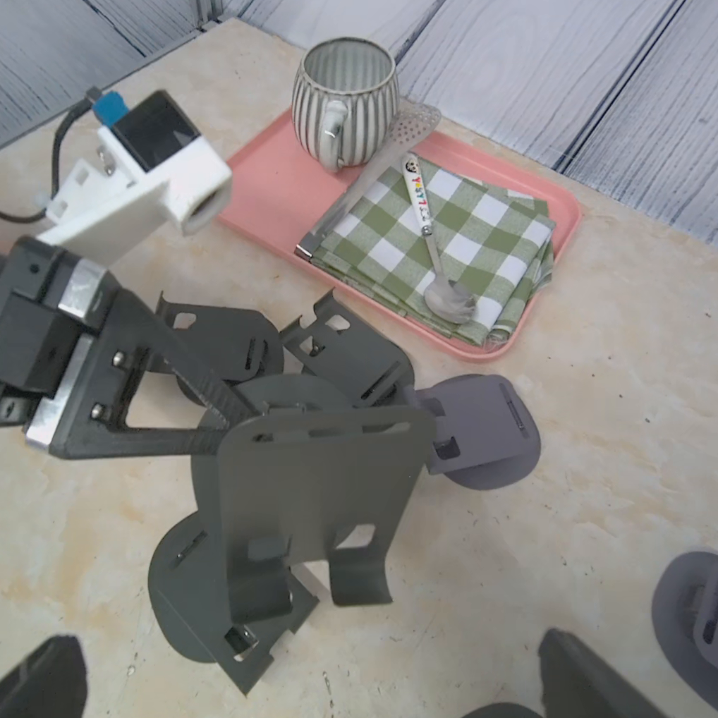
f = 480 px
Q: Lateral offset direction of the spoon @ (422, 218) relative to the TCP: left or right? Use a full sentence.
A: From the hand's current position, the spoon @ (422, 218) is to the right.
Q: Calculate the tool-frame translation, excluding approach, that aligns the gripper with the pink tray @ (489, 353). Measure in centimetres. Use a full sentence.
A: In the gripper's frame, pointing the fingers straight at the pink tray @ (489, 353) calls for a shift of 12.9 centimetres right and 5.8 centimetres down.
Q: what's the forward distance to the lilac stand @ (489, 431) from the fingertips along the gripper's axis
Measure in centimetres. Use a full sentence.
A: Along the tool axis, the lilac stand @ (489, 431) sits beyond the tool tip by 20.5 centimetres.
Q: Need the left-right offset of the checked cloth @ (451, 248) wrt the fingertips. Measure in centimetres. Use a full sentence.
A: With respect to the gripper tips, the lateral displacement of the checked cloth @ (451, 248) is 11.4 centimetres right.
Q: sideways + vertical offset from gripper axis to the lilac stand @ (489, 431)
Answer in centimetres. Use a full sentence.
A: Aligning the claw with the lilac stand @ (489, 431) in the gripper frame takes 11.5 centimetres right and 8.6 centimetres down.
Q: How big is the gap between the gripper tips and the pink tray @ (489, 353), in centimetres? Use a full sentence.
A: The gap between the jaw tips and the pink tray @ (489, 353) is about 29.9 centimetres.
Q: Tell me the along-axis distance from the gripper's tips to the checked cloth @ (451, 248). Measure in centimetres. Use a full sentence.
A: Moving straight along its axis, the tool tip reaches the level of the checked cloth @ (451, 248) after 34.4 centimetres.
